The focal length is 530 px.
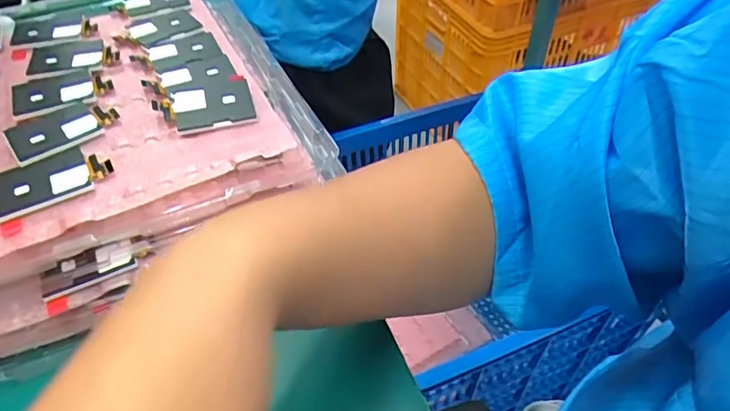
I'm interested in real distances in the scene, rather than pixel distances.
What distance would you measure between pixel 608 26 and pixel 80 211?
5.012 feet

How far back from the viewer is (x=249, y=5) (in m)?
0.82

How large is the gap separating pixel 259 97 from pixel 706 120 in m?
0.24

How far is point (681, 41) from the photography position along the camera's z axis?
0.622ft

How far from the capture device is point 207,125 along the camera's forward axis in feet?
1.01

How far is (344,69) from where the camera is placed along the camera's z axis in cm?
91.0

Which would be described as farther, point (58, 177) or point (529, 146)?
point (58, 177)

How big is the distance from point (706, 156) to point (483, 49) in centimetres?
105.2

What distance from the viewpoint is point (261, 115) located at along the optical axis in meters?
0.32

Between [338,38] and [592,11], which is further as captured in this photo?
[592,11]

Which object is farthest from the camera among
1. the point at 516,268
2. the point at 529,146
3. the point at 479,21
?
the point at 479,21

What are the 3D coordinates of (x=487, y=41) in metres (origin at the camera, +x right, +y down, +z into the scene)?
(0.269, -0.360, 1.161)

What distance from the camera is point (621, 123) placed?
0.677 feet

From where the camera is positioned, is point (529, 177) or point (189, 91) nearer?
point (529, 177)

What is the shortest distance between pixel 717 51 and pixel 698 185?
0.05m

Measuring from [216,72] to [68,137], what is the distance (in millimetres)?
96

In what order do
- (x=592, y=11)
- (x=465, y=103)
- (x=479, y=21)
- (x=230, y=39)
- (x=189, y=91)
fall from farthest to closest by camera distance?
(x=592, y=11)
(x=479, y=21)
(x=465, y=103)
(x=230, y=39)
(x=189, y=91)

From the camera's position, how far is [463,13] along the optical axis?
121.9cm

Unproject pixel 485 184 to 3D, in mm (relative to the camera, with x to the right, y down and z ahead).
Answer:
(59, -10, 256)

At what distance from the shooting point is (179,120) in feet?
1.00

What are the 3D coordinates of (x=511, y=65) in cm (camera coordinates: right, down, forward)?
(36.2, -34.6, 130.3)

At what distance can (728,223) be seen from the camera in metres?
0.19
